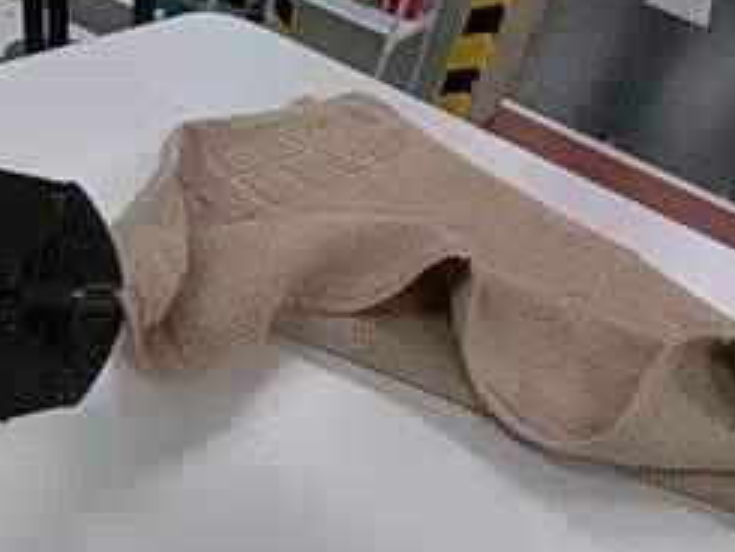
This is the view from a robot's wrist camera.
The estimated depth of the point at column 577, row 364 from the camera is 28.2 centimetres.
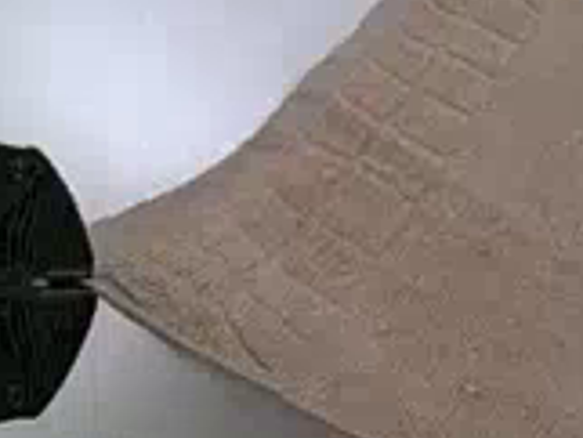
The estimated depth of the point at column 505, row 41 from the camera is 39.4 centimetres.
